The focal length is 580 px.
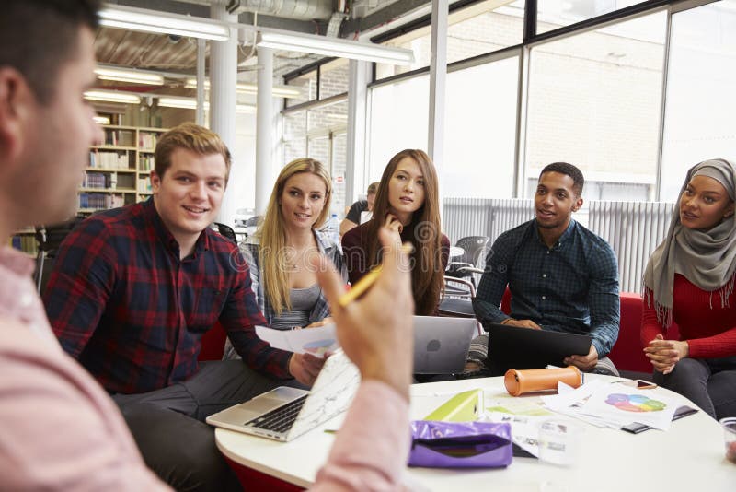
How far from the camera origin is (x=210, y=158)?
203 centimetres

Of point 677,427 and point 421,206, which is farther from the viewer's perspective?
point 421,206

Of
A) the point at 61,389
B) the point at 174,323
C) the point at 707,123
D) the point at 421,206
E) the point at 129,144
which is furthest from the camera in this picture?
the point at 129,144

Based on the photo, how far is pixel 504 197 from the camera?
6.76 meters

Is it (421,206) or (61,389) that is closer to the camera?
(61,389)

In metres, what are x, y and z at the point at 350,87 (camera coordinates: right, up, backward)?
(-0.27, 2.50, -9.20)

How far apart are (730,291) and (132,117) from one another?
11.6 m

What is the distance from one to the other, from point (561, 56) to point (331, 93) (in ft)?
17.2

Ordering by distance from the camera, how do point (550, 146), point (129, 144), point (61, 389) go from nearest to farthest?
point (61, 389) < point (550, 146) < point (129, 144)

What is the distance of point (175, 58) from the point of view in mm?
10703

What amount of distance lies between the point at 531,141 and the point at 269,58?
4.71m

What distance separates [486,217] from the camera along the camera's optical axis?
6707 millimetres

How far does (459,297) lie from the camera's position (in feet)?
19.1

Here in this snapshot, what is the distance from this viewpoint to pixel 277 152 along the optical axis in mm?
12734

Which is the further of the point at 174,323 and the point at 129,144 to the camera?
the point at 129,144

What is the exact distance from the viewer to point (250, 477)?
4.73ft

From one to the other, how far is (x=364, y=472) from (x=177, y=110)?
1362 centimetres

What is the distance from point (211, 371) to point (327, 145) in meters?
9.28

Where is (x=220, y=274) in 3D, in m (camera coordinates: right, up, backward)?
(-0.52, -0.10, -2.06)

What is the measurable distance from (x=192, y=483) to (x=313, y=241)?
150 cm

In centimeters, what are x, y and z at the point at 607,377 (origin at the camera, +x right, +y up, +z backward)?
(87, -48, -212)

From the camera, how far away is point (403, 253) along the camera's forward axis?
0.79m

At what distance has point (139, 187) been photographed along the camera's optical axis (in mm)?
10586
